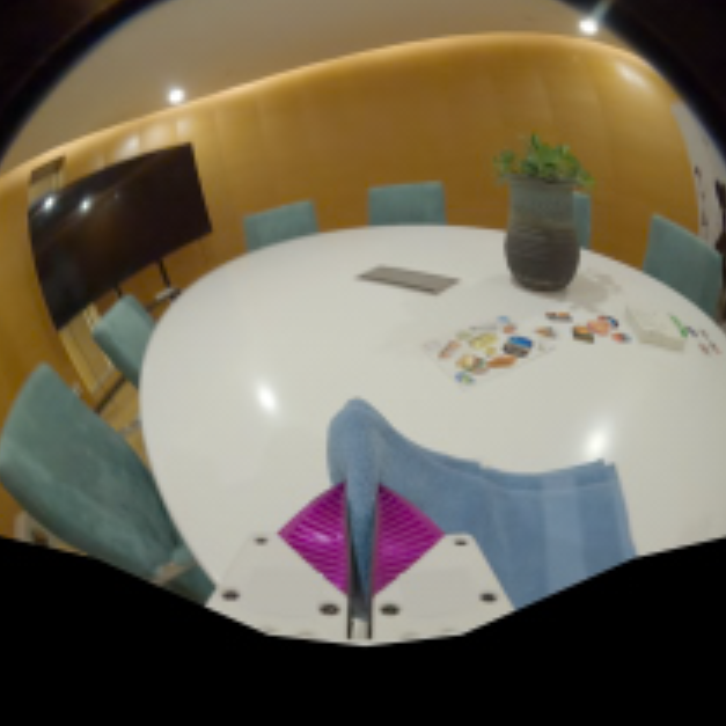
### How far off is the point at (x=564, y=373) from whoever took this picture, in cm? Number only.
40.4

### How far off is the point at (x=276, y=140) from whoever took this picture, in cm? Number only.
262.3

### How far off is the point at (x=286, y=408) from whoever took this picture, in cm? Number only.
46.3

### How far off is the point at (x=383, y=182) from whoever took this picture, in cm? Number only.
278.6

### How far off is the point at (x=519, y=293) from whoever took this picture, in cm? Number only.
64.9

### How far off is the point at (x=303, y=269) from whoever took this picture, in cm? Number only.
111.2

